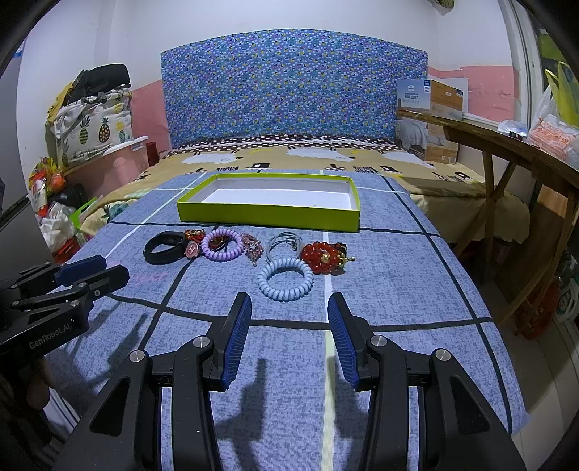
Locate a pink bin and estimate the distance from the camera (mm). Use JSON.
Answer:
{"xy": [109, 166], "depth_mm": 826}

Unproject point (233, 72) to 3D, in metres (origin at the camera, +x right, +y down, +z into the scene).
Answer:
(-0.365, -1.145, 1.142)

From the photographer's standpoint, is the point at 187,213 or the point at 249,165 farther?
the point at 249,165

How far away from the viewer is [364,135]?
1.392 m

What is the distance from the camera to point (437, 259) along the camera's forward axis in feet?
0.785

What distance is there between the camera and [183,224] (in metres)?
0.325

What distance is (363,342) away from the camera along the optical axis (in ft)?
0.248

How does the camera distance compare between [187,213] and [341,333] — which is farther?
[187,213]

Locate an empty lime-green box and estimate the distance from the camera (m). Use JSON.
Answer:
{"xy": [268, 216], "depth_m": 0.302}

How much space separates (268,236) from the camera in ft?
0.952

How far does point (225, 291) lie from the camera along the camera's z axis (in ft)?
0.681

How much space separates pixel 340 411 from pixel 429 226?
309 mm

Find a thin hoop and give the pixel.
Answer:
(284,238)

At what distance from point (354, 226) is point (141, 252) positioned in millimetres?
297

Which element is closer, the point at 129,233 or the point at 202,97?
the point at 129,233

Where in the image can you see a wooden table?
[506,144]

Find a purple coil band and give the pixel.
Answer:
(220, 245)

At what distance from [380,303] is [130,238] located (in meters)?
0.360

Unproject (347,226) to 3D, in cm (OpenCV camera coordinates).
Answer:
(8.0, -2.2, 29.1)

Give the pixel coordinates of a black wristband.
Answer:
(165, 247)

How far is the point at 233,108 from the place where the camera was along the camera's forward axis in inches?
50.94

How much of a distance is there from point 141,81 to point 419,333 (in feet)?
6.669

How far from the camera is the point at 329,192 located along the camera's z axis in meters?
0.416
